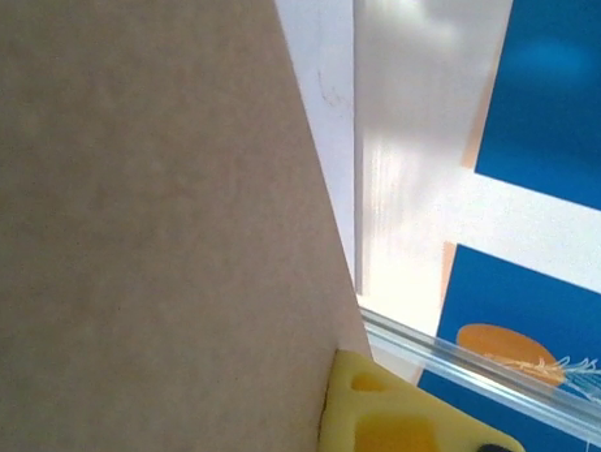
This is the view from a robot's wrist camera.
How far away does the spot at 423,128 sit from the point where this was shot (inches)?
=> 21.4
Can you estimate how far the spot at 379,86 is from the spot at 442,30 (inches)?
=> 3.8
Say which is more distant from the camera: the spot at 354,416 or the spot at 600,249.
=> spot at 600,249
